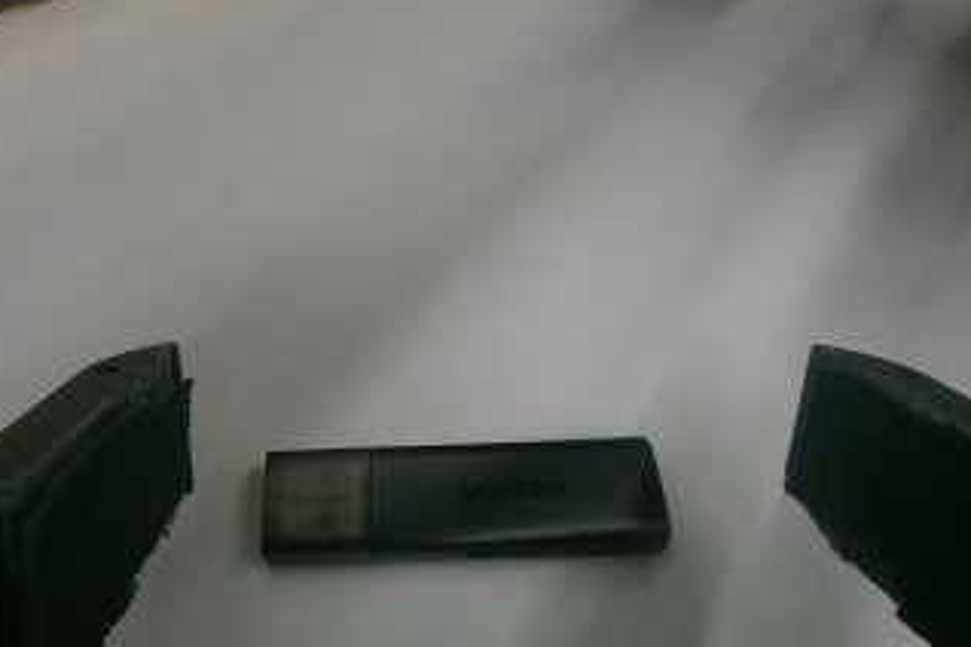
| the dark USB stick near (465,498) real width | 1.6 centimeters. |
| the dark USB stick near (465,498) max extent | 6.1 centimeters. |
